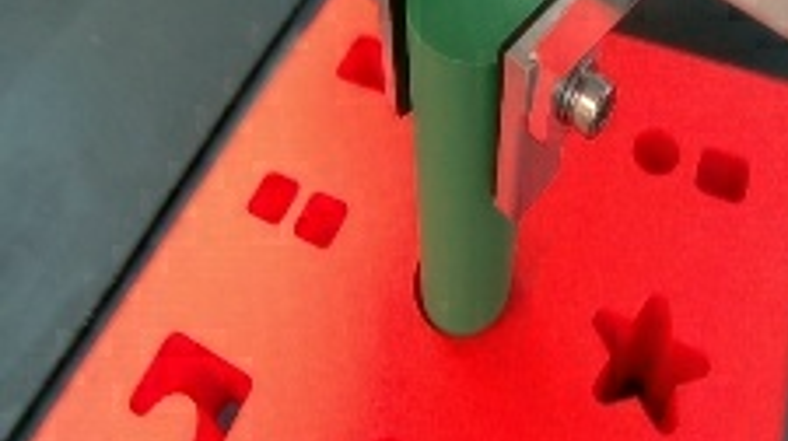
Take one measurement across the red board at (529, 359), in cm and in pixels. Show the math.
Physical span ≈ 23.4 cm
Edge pixels: (119, 308), (786, 391)
Span in pixels = sqrt((786 - 119)^2 + (391 - 308)^2) = 672 px
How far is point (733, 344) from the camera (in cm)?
17.4
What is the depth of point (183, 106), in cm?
31.3
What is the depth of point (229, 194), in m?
0.228
